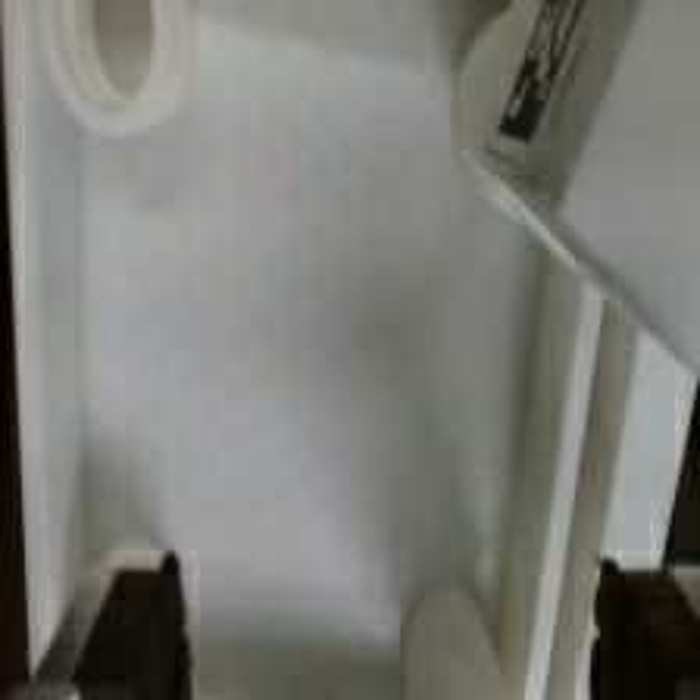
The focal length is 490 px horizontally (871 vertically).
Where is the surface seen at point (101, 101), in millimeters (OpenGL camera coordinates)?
(-69, 37, -135)

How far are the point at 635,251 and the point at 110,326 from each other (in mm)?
153

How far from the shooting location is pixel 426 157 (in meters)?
0.160

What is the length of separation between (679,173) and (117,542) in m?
0.177

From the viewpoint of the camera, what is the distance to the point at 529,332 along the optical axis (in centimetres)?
17.1

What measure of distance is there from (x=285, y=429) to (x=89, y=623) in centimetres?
10.3

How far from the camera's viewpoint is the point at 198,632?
0.607 ft

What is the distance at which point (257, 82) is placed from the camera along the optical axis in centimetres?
15.4

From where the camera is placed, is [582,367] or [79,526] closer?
[582,367]

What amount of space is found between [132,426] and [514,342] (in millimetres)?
133

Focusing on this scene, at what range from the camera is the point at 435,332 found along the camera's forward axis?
170 mm

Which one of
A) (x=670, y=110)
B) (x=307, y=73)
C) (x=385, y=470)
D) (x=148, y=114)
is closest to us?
(x=670, y=110)

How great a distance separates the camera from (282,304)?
0.546 feet

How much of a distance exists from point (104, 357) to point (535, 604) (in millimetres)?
150

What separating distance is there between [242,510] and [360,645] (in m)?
0.054

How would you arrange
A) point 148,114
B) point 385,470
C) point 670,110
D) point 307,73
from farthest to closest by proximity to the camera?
point 385,470
point 307,73
point 148,114
point 670,110

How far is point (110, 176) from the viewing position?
15.8cm

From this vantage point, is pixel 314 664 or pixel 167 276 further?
pixel 314 664

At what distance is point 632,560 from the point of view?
0.521 feet

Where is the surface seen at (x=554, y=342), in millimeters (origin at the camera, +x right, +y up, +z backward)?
(66, 0, -164)

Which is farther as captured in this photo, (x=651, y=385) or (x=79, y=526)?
(x=79, y=526)

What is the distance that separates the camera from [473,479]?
180 mm

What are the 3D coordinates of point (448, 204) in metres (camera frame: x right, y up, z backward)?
(0.031, 0.026, -0.163)
